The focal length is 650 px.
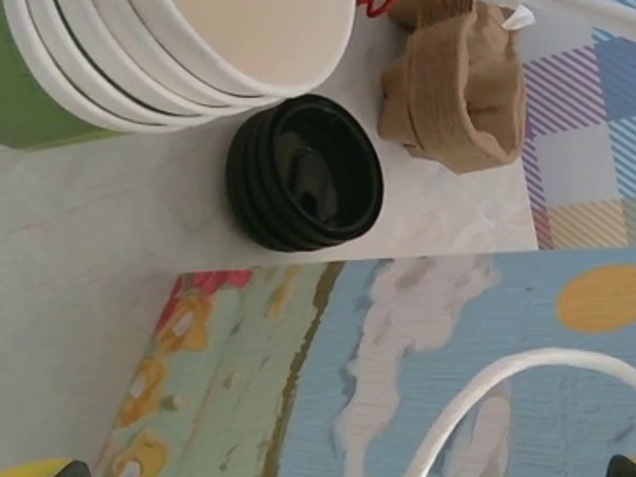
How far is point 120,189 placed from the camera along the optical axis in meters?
0.344

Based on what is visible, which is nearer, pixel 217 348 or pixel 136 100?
pixel 136 100

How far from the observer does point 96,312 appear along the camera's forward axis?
0.328 meters

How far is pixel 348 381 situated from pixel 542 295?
75 mm

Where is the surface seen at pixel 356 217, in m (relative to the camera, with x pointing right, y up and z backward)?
(0.024, 0.012, -0.394)

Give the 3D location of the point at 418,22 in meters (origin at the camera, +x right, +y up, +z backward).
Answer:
(0.079, 0.171, -0.512)

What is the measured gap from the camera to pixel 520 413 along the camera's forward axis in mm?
182

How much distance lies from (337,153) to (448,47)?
12.5 cm

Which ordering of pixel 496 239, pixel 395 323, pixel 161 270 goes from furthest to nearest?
1. pixel 496 239
2. pixel 161 270
3. pixel 395 323

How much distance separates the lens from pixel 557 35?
73.2 centimetres

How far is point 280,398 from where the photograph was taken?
0.250m

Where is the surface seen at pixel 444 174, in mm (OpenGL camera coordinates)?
(115, 58, -587)

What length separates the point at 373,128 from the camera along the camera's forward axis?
1.686 feet

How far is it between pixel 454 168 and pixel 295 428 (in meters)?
0.317

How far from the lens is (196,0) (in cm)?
22.0

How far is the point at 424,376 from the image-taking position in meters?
0.212

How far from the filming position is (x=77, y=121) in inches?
9.23

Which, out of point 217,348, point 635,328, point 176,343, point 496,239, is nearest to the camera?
point 635,328

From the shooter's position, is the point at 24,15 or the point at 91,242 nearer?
the point at 24,15

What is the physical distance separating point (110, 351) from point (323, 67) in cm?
19.8

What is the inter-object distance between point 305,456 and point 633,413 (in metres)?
0.109

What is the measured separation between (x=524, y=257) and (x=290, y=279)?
0.366 feet

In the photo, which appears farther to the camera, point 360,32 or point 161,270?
point 360,32
